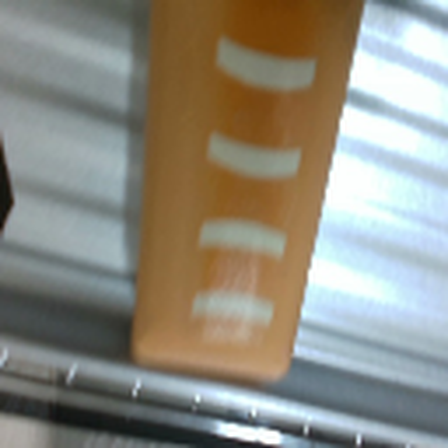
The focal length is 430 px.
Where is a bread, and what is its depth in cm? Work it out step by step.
Position in the image: (243, 183)
Opposite edges: (145, 181), (323, 191)
Size in pixels = √((323 − 145)² + (191 − 181)²) = 178 px
Physical size ≈ 4.3 cm
Distance = focal length × physical size ÷ size in pixels = 430 × 4.3 ÷ 178 = 10.4 cm
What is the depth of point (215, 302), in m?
0.108
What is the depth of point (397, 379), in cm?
15.2
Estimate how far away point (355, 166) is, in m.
0.128
